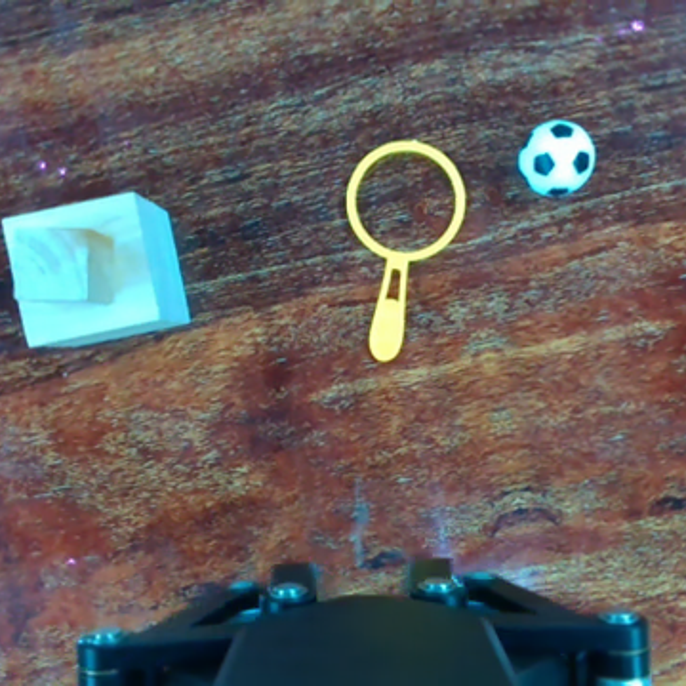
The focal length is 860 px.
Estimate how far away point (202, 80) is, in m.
0.43
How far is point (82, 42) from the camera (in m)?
0.43
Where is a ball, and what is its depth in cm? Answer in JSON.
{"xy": [559, 157], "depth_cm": 38.9}
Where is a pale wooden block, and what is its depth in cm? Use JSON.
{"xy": [96, 271], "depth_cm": 35.1}
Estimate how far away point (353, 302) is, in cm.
42.6
